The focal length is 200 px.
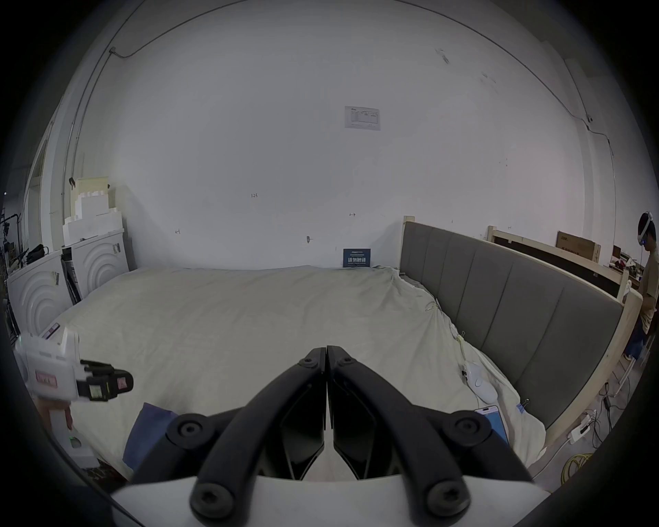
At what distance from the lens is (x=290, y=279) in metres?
1.016

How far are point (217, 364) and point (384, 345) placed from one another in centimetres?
46.9

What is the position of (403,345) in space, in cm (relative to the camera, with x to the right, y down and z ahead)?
(21.3, 23.4, 50.6)

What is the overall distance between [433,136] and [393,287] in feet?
3.547

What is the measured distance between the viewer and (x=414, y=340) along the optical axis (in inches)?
20.43

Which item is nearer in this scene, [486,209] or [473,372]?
[473,372]

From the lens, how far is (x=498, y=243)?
1176 millimetres

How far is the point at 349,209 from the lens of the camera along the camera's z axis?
117.2 cm

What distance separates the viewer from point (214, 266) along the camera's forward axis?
4.026ft

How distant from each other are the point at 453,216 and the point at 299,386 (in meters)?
1.508

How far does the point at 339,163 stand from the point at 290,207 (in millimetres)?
405

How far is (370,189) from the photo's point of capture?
114.0 centimetres

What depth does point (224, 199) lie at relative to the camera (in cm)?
110.6

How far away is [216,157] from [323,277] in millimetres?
1050

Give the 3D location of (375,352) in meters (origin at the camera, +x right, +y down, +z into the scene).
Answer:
(0.126, 0.243, 0.494)

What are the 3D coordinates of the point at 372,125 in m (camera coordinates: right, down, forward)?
(0.266, -0.875, 1.011)

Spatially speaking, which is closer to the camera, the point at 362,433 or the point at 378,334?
the point at 362,433

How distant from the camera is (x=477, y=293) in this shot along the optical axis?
1.556ft

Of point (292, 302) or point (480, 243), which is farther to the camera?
point (292, 302)

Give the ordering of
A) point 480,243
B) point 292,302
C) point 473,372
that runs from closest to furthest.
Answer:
point 473,372 < point 480,243 < point 292,302

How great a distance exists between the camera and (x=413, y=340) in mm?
516

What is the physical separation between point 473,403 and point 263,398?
49.7 centimetres

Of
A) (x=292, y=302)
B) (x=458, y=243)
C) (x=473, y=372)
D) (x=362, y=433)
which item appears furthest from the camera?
(x=292, y=302)
